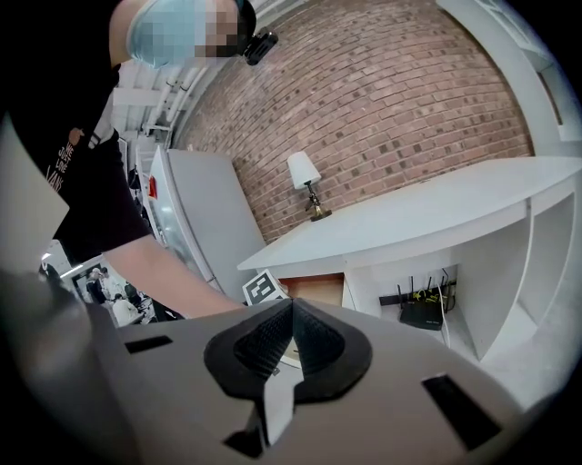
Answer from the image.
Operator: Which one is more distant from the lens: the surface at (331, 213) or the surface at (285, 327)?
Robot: surface at (331, 213)
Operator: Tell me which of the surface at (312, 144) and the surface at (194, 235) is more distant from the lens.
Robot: surface at (312, 144)
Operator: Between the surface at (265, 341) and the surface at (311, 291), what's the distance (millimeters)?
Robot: 503
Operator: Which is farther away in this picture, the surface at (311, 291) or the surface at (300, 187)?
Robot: surface at (300, 187)
